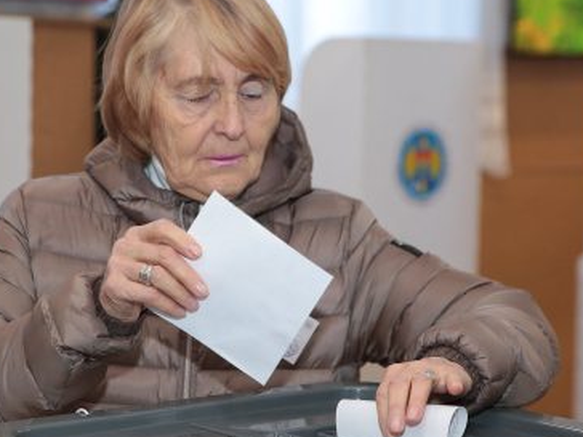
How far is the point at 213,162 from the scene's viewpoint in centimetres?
172

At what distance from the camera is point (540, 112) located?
5.43 metres

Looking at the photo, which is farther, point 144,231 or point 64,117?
point 64,117

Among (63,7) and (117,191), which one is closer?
(117,191)

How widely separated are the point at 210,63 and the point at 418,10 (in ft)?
10.9

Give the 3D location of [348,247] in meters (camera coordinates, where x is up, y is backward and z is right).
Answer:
(-0.04, -1.81, 0.07)

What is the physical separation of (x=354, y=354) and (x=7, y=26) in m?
1.28

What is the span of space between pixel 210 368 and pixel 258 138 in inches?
11.0

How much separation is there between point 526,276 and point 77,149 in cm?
210

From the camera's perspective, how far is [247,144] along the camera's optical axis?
67.9 inches

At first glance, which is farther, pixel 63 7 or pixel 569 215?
pixel 569 215

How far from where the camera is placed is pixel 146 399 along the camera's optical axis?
5.49 feet

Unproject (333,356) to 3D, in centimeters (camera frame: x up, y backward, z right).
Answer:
(-17, -178, 5)

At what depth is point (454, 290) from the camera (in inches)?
69.7

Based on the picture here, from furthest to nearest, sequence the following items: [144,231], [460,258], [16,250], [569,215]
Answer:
[569,215] > [460,258] > [16,250] > [144,231]

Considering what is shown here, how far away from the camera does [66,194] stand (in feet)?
5.79

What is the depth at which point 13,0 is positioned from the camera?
12.5ft

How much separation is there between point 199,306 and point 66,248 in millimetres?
374

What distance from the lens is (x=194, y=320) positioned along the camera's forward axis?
141 centimetres

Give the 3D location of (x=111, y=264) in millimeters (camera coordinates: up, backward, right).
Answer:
(-45, -1387, -173)

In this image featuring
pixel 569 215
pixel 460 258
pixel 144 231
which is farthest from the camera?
pixel 569 215

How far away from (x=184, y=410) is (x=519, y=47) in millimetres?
3990

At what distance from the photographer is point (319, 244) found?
1796 millimetres
